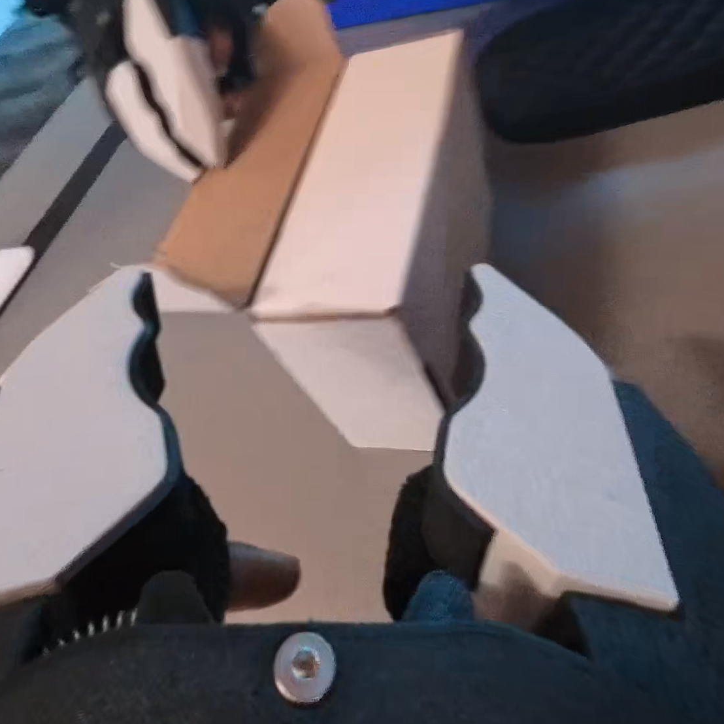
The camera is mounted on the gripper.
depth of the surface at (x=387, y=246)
0.173 meters from the camera.
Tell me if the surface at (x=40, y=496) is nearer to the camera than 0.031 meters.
No
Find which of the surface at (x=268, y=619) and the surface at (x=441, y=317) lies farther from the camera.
The surface at (x=268, y=619), it's more distant.
